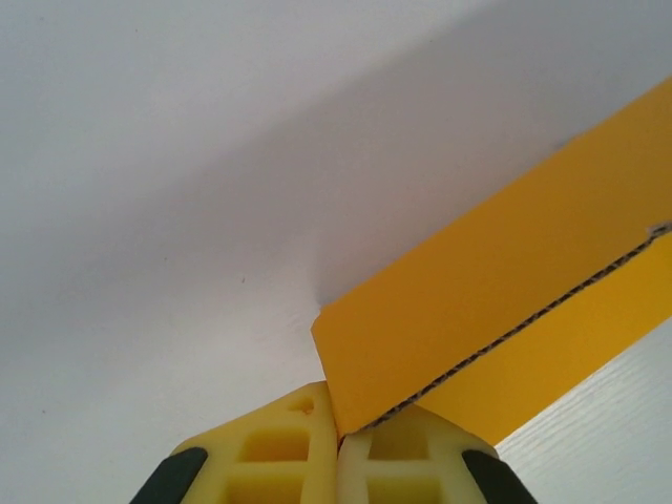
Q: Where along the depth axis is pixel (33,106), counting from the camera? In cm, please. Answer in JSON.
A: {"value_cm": 21.2}
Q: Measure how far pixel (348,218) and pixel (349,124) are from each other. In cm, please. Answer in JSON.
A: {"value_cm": 4.9}
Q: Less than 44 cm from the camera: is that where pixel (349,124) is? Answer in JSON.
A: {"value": true}
